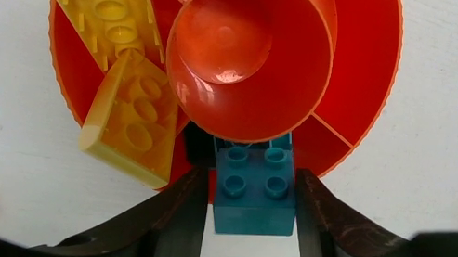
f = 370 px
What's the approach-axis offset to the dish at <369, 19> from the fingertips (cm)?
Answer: 7.7 centimeters.
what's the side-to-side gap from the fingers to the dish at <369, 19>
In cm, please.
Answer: Right 5.7 centimeters.
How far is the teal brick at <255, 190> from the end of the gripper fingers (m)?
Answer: 0.007 meters.
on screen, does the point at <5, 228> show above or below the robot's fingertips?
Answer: Below.
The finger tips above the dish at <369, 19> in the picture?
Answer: No.
